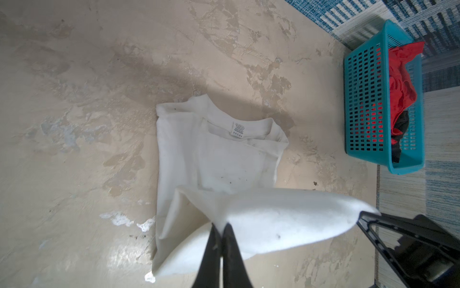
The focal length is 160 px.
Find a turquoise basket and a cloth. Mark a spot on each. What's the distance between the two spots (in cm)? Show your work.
Turquoise basket: at (368, 120), depth: about 41.8 cm
Cloth: at (403, 94), depth: about 43.3 cm
Offset across the image: about 12.7 cm
Depth offset = 43.3 - 41.8 = 1.5 cm
Distance = sqrt(offset across the image^2 + depth offset^2) = sqrt(12.7^2 + 1.5^2) = 12.8 cm
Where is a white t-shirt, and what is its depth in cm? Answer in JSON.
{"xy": [216, 161], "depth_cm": 28.3}
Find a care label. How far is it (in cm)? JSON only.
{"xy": [237, 131], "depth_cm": 30.5}
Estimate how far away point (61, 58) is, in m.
0.19
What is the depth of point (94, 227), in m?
0.20
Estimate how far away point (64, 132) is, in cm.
19.4
